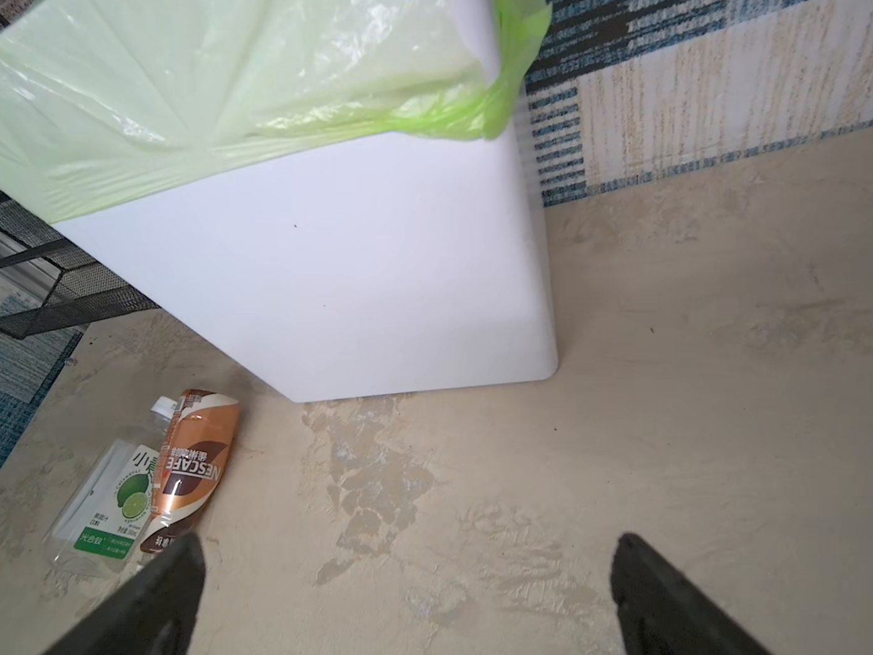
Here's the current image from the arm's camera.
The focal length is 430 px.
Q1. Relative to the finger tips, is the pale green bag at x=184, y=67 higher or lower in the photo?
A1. higher

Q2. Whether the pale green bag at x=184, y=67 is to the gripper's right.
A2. no

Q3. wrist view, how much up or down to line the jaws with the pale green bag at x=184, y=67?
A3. 9.7 centimetres up

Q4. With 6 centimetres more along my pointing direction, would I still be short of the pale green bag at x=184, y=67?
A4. yes

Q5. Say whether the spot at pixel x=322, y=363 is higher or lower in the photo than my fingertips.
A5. higher

